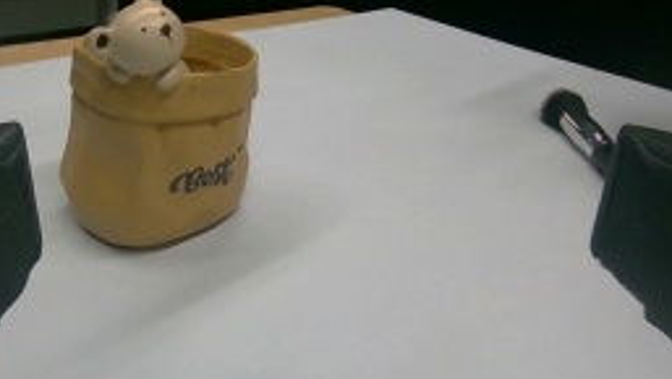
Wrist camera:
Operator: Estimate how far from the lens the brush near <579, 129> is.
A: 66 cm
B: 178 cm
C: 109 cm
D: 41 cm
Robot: D: 41 cm
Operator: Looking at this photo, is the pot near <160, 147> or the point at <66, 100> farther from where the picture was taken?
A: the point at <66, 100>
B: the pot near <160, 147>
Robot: A: the point at <66, 100>
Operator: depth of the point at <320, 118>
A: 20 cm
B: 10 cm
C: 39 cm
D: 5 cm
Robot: C: 39 cm
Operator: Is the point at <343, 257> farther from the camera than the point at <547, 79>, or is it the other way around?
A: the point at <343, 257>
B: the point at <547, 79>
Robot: B: the point at <547, 79>
